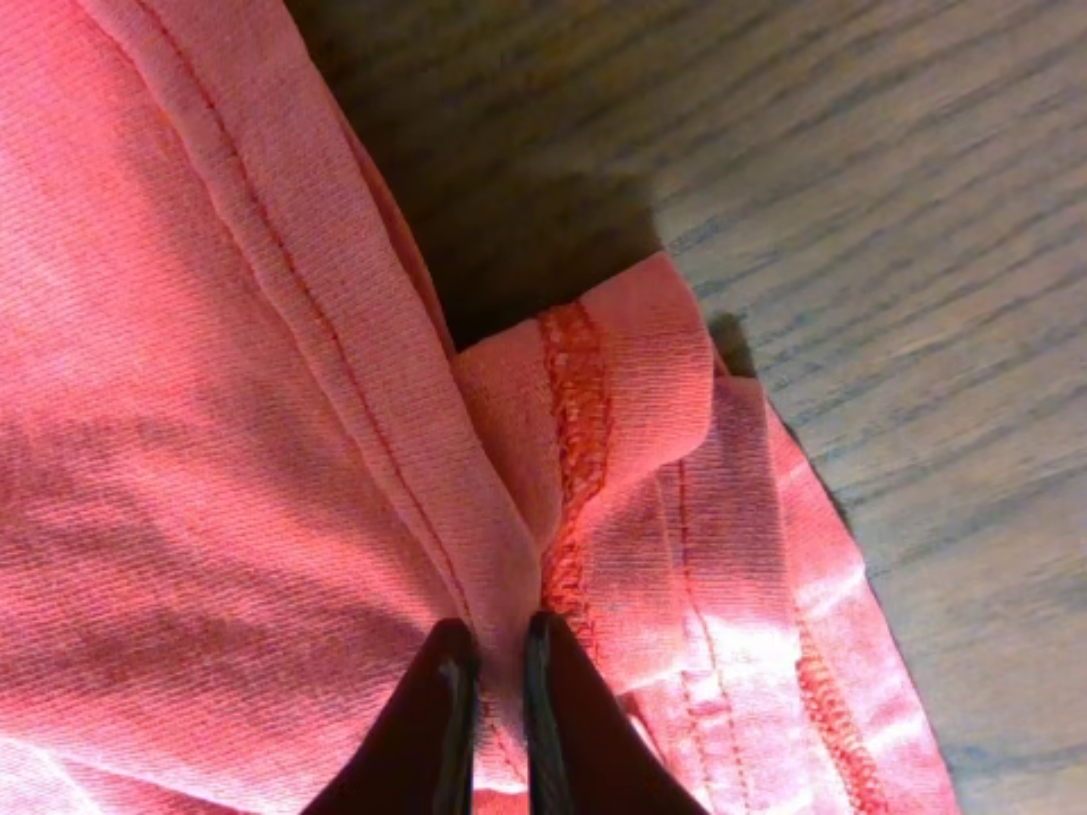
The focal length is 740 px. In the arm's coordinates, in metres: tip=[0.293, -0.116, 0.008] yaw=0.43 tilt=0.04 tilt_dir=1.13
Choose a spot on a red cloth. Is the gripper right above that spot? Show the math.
Red cloth: at (161, 474)
Spot straight below the gripper: (492, 673)
Gap right in the image ≈ -0.045 m
Gap up in the image ≈ 0.021 m
Image right, in the arm's axes = (cos(yaw), sin(yaw)) = (cos(0.43), sin(0.43)) = (0.909, 0.417)
Image up, in the arm's axes = (-sin(yaw), cos(yaw)) = (-0.417, 0.909)
Move = gap right * image right + gap up * image up = -0.045 * (0.909, 0.417) + 0.021 * (-0.417, 0.909) = (-0.050, 0.000) m
Goal = tip + move = (0.293, -0.116) + (-0.050, 0.000) = (0.243, -0.116) m
Length of the move = sqrt((-0.050)^2 + 0.000^2) = 0.050 m
Lined up (within 0.02 m)? 0.050 >= 0.02, so no
